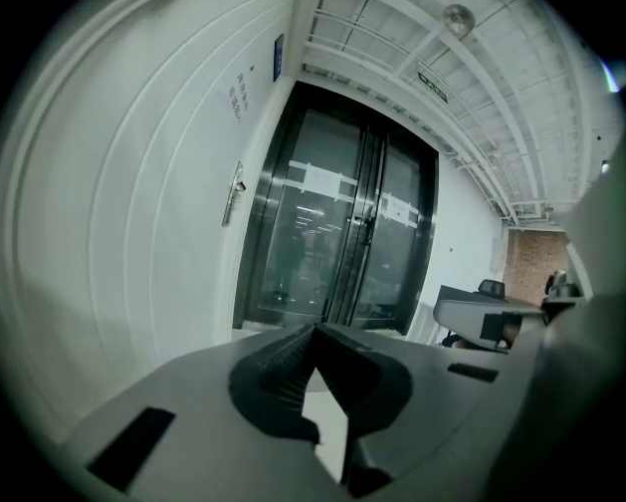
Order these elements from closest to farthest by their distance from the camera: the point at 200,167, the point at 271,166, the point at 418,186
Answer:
the point at 200,167 → the point at 271,166 → the point at 418,186

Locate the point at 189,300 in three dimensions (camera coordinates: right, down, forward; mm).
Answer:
(-474, 189, 467)

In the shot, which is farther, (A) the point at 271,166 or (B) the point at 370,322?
(B) the point at 370,322

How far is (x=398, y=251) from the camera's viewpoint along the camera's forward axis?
4.997 feet

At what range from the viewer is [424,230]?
5.093 feet

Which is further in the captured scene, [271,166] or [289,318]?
[289,318]

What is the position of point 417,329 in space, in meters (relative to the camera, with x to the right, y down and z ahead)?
(1.284, 0.962, 1.503)

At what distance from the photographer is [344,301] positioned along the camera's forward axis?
4.681 feet

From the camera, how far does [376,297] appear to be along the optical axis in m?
1.51

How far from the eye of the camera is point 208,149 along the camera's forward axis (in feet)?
1.23

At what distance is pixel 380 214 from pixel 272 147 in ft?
3.88

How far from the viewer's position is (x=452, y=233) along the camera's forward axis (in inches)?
61.93

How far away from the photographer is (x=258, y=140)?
29.36 inches

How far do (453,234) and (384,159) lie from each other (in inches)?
54.18

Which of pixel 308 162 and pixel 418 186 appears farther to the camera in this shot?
pixel 418 186

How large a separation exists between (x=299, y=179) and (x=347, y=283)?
105.8 cm

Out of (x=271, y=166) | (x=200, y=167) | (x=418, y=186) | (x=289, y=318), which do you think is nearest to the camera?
(x=200, y=167)

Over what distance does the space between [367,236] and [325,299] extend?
727mm

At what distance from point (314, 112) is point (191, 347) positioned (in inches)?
79.96

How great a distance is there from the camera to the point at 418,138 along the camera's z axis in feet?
4.49

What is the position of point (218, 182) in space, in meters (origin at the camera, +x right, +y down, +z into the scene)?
(-0.384, -0.278, 0.523)

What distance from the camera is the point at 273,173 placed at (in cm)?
114.6

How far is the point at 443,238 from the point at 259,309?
88.45 inches
